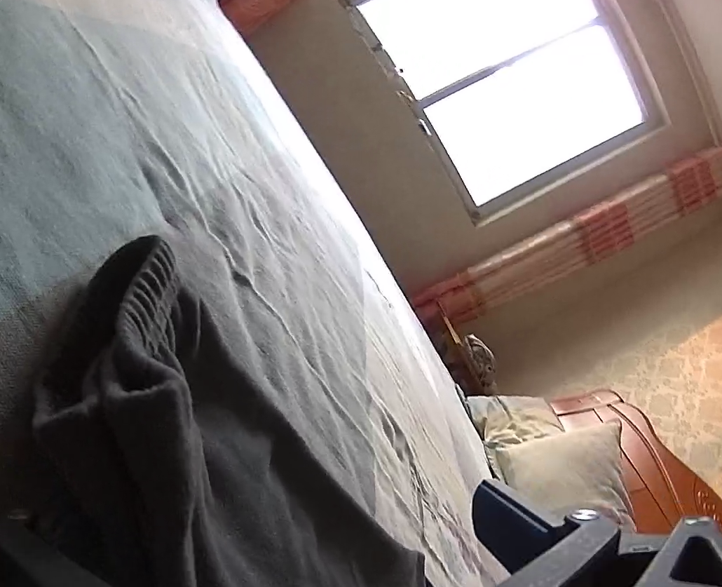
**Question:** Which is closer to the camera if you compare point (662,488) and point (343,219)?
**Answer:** Point (343,219)

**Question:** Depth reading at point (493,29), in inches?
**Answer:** 99.1 inches

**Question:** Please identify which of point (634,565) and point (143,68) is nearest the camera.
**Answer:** Point (634,565)

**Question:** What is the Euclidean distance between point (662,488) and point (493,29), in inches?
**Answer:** 91.3 inches

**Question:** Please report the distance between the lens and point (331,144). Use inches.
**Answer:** 100.5 inches

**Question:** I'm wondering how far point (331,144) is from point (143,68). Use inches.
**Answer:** 88.6 inches

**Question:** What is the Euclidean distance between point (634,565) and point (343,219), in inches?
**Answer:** 40.7 inches

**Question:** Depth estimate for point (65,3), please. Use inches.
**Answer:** 11.5 inches

